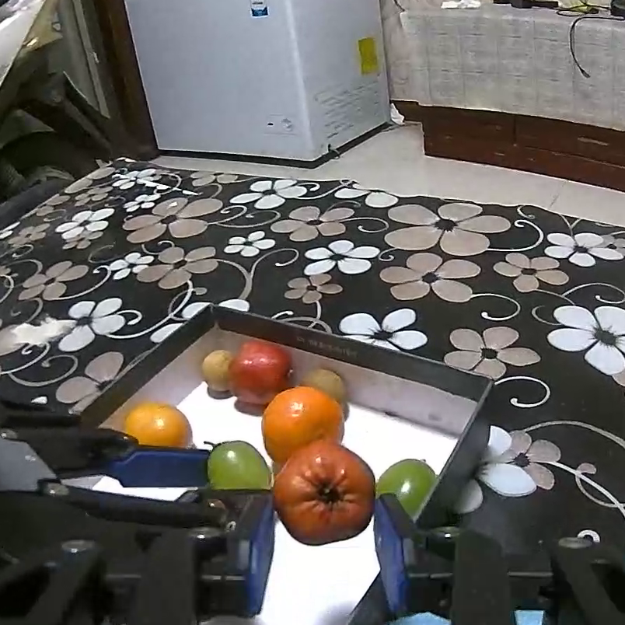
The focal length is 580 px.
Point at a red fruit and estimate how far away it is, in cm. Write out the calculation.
Location: (261, 368)
Edge pixels: (250, 403), (267, 343)
Apparent size = √((267 − 250)² + (403 − 343)²) = 62 px
Actual size ≈ 3.3 cm
Depth = focal length × actual size ÷ apparent size = 580 × 3.3 ÷ 62 = 30.9 cm
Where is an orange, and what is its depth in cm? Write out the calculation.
Location: (300, 417)
Edge pixels: (263, 435), (339, 405)
Apparent size = √((339 − 263)² + (435 − 405)²) = 82 px
Actual size ≈ 3.7 cm
Depth = focal length × actual size ÷ apparent size = 580 × 3.7 ÷ 82 = 26.2 cm
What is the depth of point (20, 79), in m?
1.02
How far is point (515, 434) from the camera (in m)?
0.28
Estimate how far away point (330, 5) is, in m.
1.63
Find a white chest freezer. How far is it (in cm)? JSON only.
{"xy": [256, 24], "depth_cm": 159.2}
